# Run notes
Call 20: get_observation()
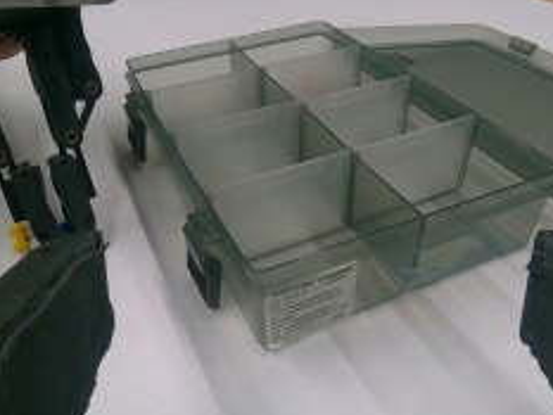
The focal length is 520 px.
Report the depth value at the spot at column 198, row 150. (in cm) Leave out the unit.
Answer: 23.4
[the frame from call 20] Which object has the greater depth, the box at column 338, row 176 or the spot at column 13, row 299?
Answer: box at column 338, row 176
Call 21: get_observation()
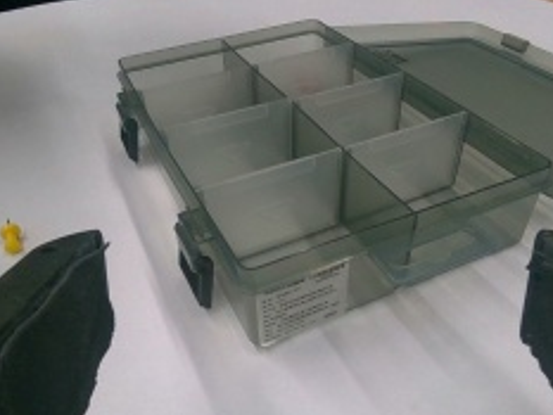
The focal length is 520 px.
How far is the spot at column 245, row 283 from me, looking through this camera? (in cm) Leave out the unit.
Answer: 15.9
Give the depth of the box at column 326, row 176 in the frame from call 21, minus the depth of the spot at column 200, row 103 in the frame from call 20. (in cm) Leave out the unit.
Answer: -6.4
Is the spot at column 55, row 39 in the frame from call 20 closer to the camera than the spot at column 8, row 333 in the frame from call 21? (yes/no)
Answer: no
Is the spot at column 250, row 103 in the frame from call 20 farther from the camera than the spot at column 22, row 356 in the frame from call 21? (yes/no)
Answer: yes
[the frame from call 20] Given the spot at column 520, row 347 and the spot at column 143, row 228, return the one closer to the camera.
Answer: spot at column 520, row 347
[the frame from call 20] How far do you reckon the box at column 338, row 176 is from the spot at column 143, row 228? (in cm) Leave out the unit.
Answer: 9.6
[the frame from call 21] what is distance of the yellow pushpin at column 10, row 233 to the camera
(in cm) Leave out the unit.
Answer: 23.1
